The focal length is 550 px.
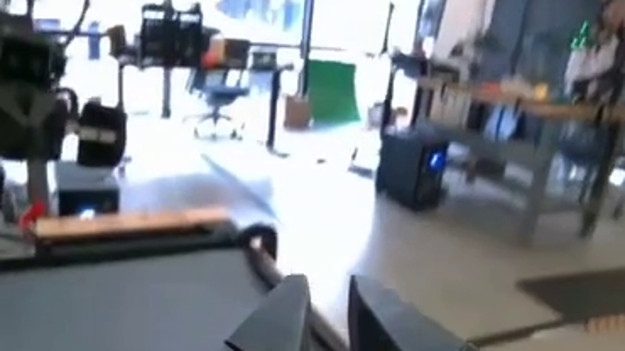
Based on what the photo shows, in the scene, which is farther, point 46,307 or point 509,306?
point 509,306

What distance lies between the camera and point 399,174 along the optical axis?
3823mm

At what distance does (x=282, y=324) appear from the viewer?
0.08 m

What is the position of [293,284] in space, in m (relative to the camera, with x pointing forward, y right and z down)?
(0.097, -0.004, 0.020)

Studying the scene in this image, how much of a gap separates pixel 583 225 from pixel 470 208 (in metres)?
0.76

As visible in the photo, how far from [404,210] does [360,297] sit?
375.1 cm

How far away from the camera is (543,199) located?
11.834ft

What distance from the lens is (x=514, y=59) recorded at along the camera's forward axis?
4.08 m

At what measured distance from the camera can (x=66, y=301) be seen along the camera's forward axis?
0.58m

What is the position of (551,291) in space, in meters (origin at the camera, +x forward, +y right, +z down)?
(2.887, 1.252, 0.609)

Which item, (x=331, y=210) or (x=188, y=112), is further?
(x=188, y=112)

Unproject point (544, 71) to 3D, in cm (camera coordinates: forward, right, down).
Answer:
(396.3, 162.0, -71.9)

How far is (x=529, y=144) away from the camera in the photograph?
3.56 meters

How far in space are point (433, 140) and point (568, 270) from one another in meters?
1.14

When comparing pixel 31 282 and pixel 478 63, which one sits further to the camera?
pixel 478 63

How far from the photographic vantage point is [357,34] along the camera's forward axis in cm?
474.3

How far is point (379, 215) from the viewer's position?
11.826ft

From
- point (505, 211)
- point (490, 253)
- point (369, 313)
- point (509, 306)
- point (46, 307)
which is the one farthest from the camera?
point (505, 211)

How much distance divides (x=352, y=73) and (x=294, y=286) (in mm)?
4703

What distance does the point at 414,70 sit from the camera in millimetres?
4276

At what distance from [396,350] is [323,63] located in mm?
4627

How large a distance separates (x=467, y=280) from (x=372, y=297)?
2.94 m

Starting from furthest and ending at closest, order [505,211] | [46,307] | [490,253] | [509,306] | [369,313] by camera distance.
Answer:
[505,211], [490,253], [509,306], [46,307], [369,313]
